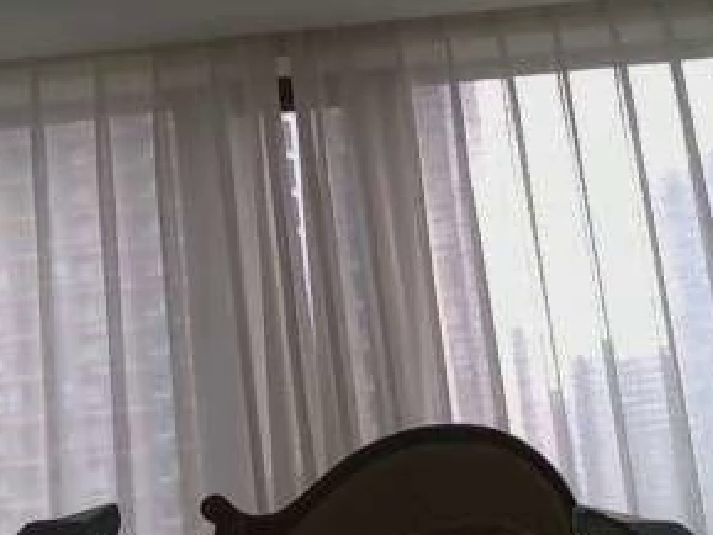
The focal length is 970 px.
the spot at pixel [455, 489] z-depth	2.1 metres.
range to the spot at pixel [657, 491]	2.8 metres.
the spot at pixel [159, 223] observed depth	2.9 metres.
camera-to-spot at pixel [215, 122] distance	3.0 metres.
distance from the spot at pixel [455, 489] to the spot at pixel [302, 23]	1.4 metres.
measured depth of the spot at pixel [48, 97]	3.0 metres.
